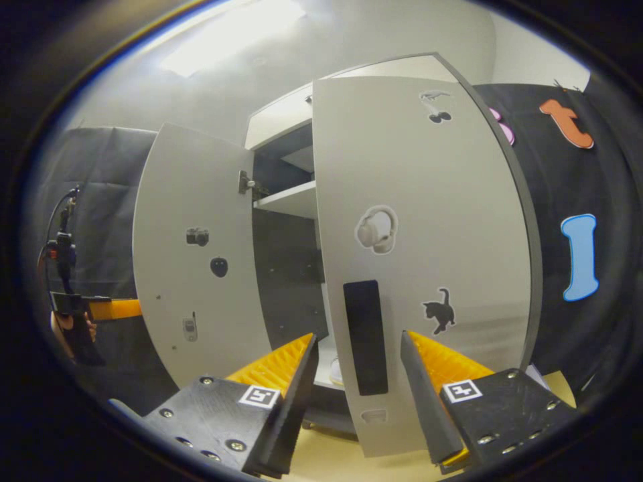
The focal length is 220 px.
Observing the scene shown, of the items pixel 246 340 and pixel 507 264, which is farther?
pixel 246 340

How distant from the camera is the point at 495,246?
0.680 ft

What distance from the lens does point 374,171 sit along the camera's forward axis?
28.4cm

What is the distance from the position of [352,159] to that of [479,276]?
0.858ft

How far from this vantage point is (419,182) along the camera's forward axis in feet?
0.844

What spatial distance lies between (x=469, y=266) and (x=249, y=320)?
48.2cm

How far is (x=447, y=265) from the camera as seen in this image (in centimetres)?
23.6

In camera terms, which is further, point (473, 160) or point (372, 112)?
point (372, 112)

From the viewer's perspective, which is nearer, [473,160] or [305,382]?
[305,382]

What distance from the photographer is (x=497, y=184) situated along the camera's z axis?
208 mm

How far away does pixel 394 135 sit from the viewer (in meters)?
0.275

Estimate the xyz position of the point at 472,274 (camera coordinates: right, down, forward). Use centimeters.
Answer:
(19.0, 4.9, 22.0)

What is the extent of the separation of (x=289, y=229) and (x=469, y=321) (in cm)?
55.3

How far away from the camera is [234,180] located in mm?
509

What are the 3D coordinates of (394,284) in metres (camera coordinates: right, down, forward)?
(0.094, 0.064, 0.262)

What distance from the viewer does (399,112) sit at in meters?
0.272

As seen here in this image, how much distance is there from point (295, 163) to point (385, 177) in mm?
466

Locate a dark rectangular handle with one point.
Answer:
(365,338)
